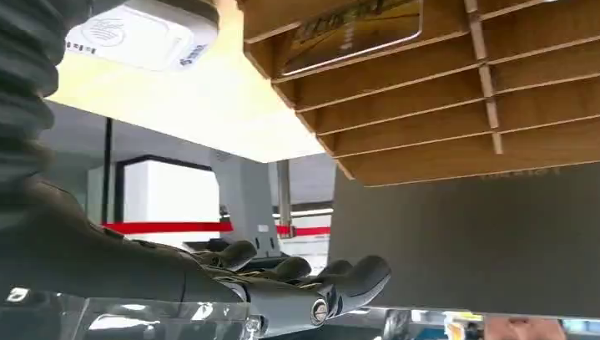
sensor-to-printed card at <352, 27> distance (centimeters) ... 14.1
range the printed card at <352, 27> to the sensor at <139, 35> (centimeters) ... 18.4
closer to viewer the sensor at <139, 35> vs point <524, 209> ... sensor at <139, 35>
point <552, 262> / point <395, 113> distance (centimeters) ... 18.7
